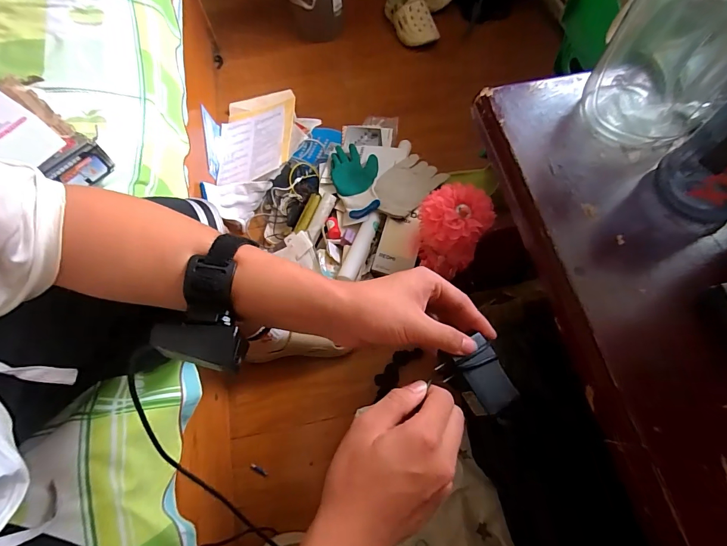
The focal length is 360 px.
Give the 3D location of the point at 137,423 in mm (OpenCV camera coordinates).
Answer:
(-271, 180, 434)

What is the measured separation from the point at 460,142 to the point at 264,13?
93.2 centimetres

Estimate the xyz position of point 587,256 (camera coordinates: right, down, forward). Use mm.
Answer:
(305, -22, 491)

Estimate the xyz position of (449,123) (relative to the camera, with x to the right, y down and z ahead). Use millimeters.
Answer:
(260, -453, 1098)

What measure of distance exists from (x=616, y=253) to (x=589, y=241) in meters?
0.034

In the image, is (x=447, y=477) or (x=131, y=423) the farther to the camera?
(x=131, y=423)

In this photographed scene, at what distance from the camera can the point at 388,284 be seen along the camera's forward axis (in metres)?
0.308

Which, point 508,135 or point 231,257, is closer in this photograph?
point 231,257

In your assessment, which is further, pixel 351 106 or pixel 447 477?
pixel 351 106

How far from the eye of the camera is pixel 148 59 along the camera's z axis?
697 mm

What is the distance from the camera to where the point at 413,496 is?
0.244 meters

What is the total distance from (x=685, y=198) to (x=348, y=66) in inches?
43.04

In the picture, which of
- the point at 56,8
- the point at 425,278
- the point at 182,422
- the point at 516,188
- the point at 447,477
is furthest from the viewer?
the point at 56,8

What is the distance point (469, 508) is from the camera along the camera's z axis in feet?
1.765

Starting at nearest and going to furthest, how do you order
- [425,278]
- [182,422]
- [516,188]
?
[425,278] < [516,188] < [182,422]

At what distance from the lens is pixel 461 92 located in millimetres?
1139

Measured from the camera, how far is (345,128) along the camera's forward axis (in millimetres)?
1104

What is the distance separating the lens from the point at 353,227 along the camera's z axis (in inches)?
34.85

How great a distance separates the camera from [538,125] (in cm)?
44.8

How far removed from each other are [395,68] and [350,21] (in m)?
0.301

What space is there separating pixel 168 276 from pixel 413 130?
97.0cm

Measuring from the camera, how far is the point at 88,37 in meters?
0.676

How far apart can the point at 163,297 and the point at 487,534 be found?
548 mm
